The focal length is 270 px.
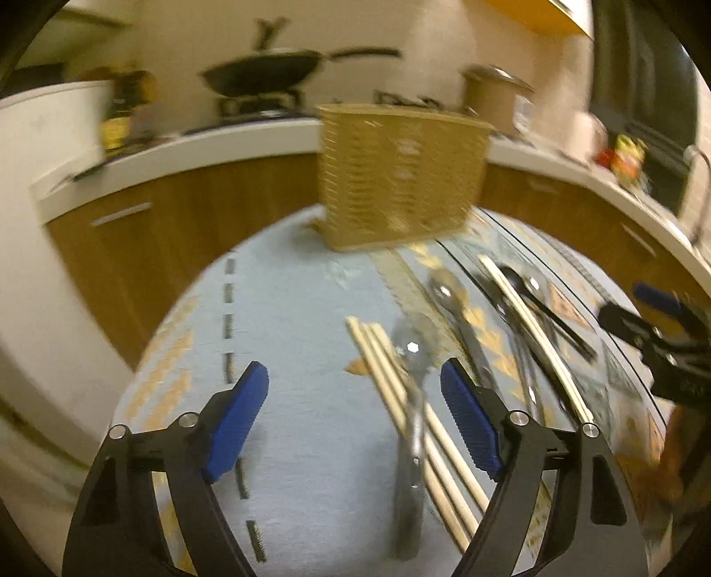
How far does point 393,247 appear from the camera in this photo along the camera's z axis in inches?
11.59

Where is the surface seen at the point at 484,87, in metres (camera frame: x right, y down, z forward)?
(0.416, -0.668, 0.622)

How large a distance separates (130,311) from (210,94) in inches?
29.03

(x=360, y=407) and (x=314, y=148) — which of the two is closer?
(x=360, y=407)

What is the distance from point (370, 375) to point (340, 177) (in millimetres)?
170

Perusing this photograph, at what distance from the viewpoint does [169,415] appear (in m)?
0.143

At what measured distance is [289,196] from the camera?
1.437ft

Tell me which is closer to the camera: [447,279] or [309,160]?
[447,279]

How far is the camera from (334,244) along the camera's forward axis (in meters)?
0.281

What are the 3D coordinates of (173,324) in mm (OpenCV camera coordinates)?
(-160, 26, 203)

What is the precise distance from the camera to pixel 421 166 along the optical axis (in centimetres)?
24.0

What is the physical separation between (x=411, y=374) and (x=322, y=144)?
0.220 meters

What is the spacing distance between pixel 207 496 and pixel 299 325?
16.9cm

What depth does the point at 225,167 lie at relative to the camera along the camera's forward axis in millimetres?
365

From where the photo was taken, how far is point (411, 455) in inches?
5.40

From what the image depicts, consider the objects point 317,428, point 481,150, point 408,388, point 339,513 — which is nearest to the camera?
point 339,513

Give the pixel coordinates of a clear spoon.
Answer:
(413, 399)

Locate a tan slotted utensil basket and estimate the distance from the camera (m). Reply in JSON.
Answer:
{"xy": [399, 177], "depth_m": 0.243}

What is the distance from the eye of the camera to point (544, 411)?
6.04 inches
